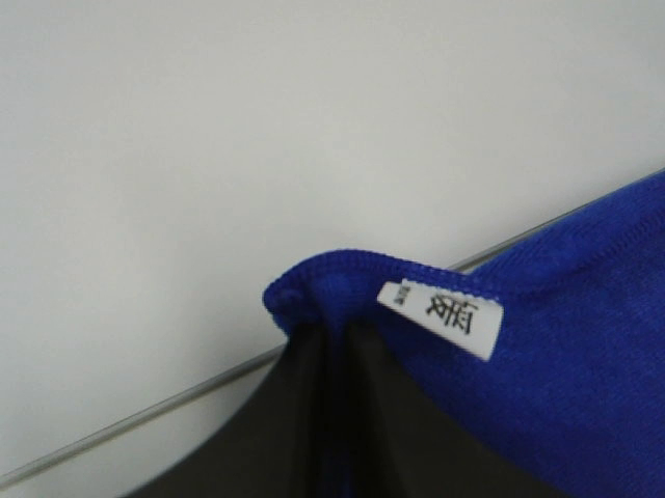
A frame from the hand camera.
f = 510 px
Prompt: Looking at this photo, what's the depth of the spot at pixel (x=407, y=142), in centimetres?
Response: 23.2

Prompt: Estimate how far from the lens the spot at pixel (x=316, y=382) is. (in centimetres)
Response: 9.8

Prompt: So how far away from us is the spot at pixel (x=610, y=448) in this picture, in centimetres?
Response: 15.4

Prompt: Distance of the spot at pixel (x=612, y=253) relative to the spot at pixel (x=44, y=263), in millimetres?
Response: 208

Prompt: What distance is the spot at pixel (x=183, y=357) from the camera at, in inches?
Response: 6.9

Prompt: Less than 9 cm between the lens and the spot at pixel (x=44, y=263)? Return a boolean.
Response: False

